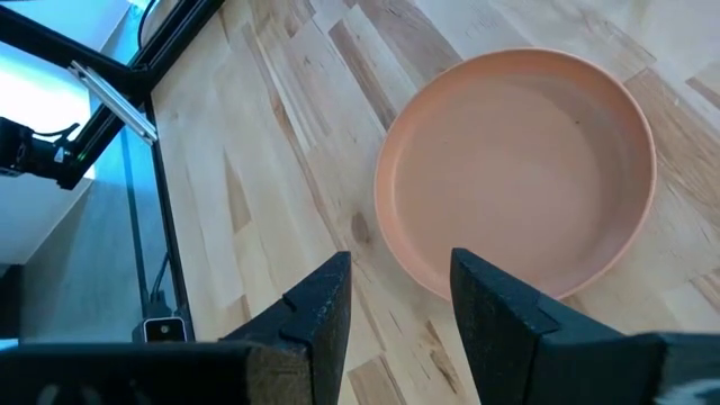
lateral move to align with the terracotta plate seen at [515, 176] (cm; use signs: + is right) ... +9.6
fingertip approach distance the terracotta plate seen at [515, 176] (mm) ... 158
